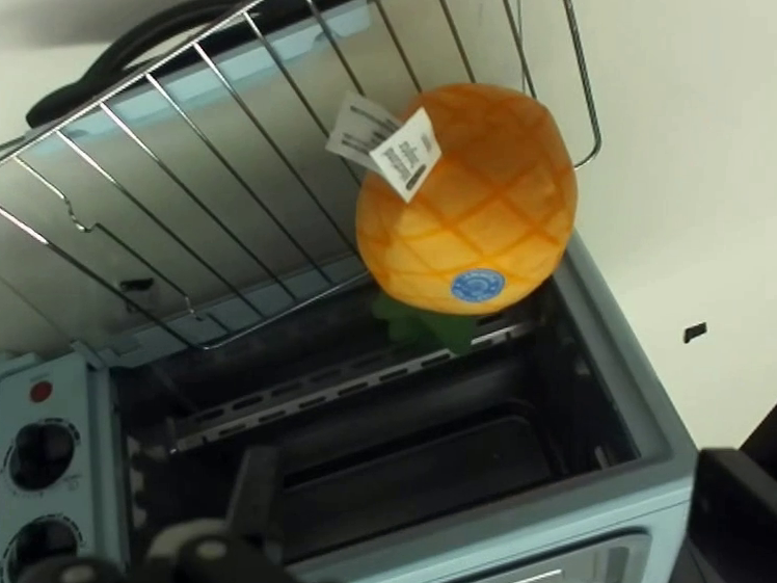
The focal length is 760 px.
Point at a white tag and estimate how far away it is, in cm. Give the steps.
Location: (404, 157)
Edge pixels: (386, 179), (435, 137)
Span in the image = sqrt((435 - 386)**2 + (179 - 137)**2) = 65 px
Real span ~ 2.1 cm
Depth = focal length * real span / span in the image = 760 * 2.1 / 65 = 24.6 cm
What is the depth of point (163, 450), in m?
0.449
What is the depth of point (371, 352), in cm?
46.9
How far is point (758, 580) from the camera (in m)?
0.134
